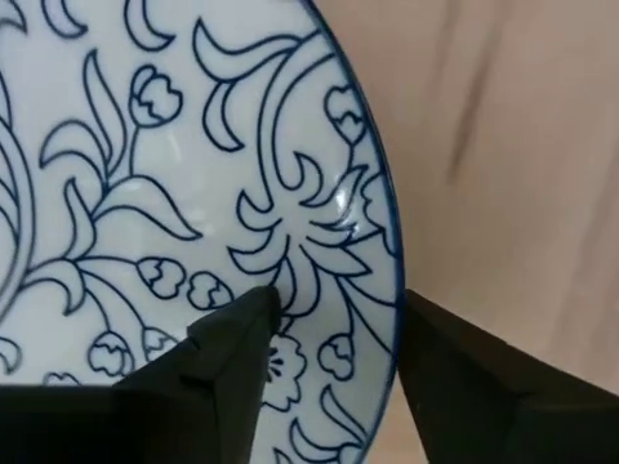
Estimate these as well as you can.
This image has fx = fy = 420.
From the viewpoint of this photo, the point at [108, 147] is 10.4 cm away.
In camera coordinates, the point at [120, 63] has a depth of 9.9 cm.
The camera sees the point at [68, 309] at a depth of 11.5 cm.
The actual distance between the point at [120, 63] and the point at [108, 147] is close to 2.1 cm.
